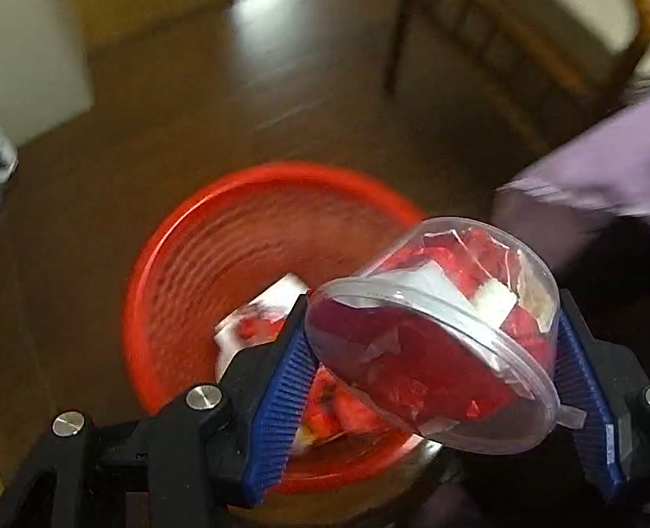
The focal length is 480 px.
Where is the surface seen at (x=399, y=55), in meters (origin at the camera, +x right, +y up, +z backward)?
(0.149, 0.441, -0.951)

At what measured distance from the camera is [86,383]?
0.792 m

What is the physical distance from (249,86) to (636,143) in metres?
1.040

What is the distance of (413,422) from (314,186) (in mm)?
244

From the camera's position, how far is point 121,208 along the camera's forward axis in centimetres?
93.5

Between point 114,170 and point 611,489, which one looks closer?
point 611,489

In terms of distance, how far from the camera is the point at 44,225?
2.995 ft

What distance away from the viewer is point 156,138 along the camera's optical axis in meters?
1.015

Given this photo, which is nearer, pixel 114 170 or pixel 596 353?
pixel 596 353

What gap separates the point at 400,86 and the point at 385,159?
0.223 m

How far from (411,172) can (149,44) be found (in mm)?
808

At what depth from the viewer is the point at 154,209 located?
0.938 metres

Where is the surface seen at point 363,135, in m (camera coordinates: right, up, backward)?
(0.080, 0.276, -1.018)

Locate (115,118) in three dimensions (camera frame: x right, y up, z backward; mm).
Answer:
(-511, 315, -1041)

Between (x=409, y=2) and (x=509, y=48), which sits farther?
(x=409, y=2)

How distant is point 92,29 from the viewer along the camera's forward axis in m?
1.213

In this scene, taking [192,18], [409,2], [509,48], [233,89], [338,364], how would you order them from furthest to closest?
1. [192,18]
2. [233,89]
3. [409,2]
4. [509,48]
5. [338,364]

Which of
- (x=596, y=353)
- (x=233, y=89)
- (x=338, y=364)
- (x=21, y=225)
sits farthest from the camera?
(x=233, y=89)

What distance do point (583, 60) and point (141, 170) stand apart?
0.866 m

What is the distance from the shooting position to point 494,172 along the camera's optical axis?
0.966m

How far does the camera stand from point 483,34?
0.702 metres

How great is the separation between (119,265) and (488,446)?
2.942 ft

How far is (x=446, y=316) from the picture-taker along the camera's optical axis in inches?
3.09
